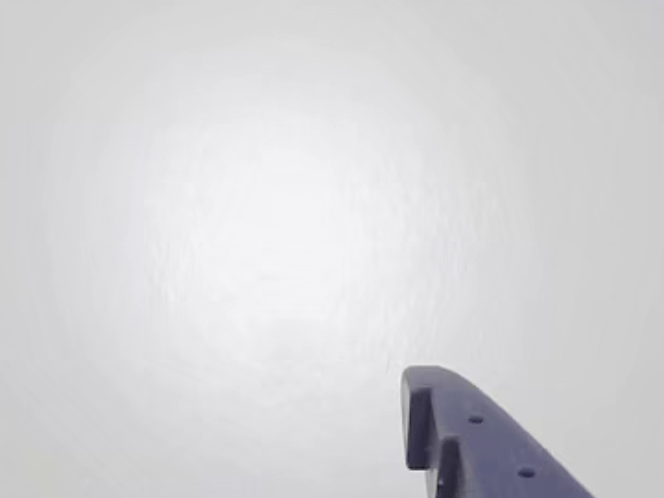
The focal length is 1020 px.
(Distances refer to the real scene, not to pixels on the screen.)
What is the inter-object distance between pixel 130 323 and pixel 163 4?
0.08 m

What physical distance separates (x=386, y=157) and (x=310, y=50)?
3.2cm

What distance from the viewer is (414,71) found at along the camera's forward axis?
0.24 meters

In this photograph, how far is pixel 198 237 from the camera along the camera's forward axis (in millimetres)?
227

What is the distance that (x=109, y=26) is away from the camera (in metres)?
0.24

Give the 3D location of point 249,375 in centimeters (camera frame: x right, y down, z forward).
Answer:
(-1.8, 2.7, 21.9)

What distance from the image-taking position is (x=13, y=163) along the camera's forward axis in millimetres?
229

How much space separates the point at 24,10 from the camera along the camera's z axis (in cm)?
24.0

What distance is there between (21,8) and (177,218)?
0.07 metres

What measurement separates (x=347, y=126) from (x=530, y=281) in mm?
55

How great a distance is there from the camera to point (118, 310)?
221 mm

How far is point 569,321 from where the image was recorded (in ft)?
0.73

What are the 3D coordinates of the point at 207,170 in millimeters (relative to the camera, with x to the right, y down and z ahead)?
(-29, -18, 231)

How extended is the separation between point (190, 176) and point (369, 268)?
0.05 meters

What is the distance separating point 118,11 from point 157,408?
9.8 cm

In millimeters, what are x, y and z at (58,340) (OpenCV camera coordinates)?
(-61, 21, 219)

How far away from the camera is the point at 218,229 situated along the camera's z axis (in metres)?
0.23

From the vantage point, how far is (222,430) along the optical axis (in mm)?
214
